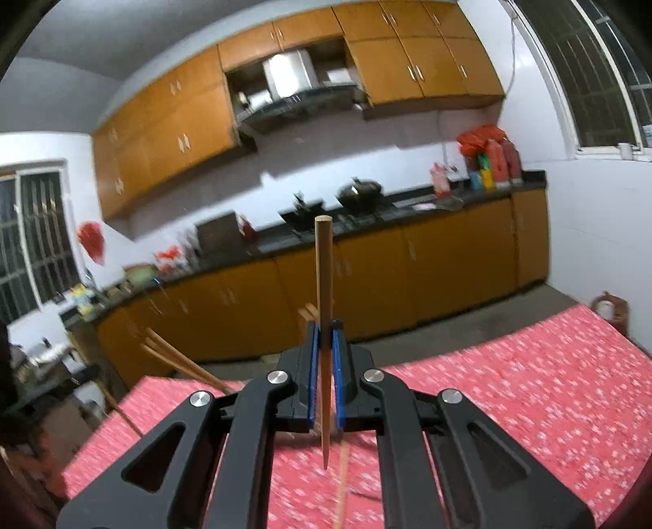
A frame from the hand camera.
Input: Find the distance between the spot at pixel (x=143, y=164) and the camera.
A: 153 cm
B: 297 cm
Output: A
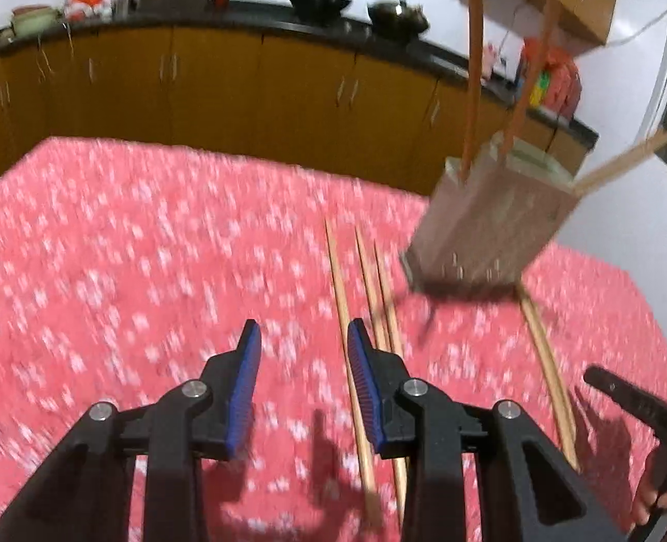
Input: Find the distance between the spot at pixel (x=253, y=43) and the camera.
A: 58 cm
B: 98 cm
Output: B
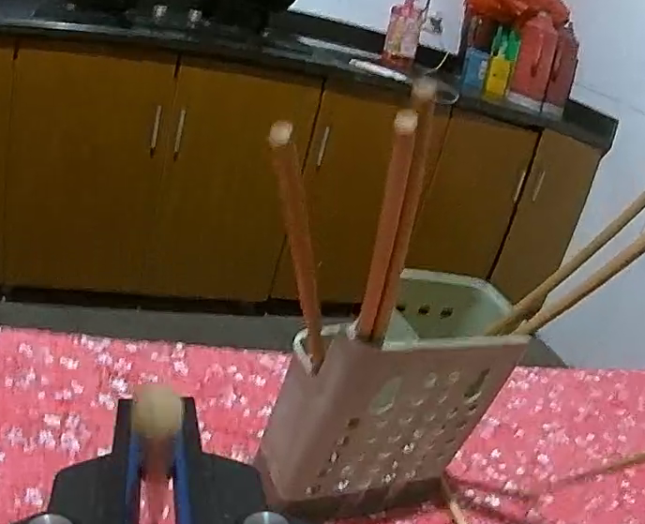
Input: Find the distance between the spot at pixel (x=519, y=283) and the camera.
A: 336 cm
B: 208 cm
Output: B
